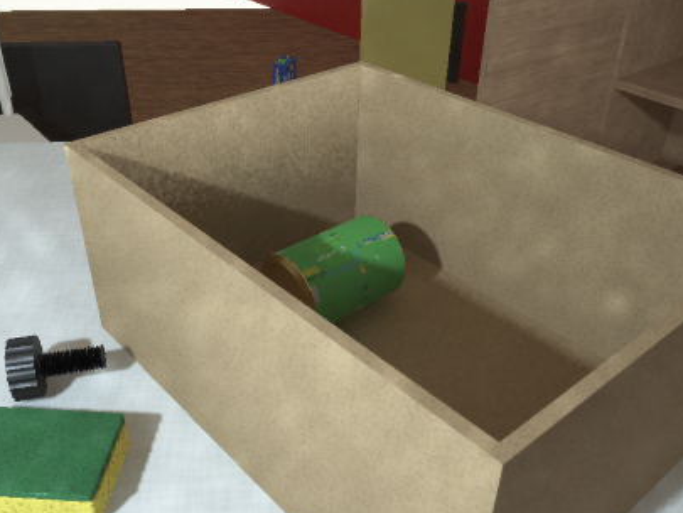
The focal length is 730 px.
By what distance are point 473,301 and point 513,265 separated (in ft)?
0.167

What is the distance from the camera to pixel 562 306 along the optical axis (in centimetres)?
61.3

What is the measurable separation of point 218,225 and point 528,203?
26.9 cm

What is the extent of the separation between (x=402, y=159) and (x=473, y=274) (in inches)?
5.00

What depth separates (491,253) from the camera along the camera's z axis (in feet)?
2.141

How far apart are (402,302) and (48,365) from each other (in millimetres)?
304

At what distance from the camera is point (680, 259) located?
520 millimetres

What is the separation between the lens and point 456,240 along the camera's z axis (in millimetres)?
680

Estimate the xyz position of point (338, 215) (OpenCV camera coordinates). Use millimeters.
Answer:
(-4, -43, 762)

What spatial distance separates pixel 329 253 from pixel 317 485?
22.2 centimetres

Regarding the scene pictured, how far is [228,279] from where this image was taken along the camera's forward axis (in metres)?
0.408

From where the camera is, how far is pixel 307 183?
0.712m

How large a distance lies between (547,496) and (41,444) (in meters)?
0.320

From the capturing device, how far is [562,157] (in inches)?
22.21

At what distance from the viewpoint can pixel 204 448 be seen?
509mm

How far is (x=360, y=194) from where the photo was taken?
2.503 ft

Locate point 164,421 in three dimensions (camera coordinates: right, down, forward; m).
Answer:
(-0.131, 0.122, 0.531)

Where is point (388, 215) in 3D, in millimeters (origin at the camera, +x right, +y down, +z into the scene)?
(48, -41, 740)
